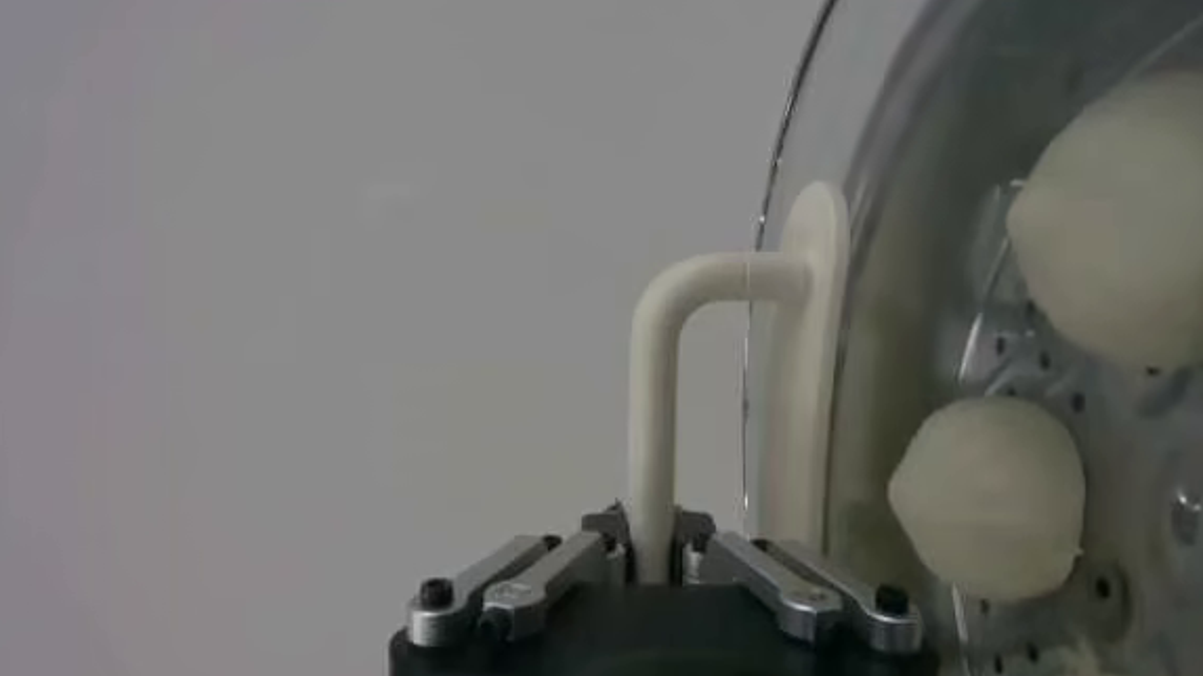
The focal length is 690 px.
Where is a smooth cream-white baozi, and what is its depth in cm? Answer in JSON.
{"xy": [985, 481], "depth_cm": 23.6}
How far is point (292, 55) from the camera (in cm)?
46.9
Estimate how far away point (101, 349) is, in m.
0.506
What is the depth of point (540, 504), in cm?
53.8
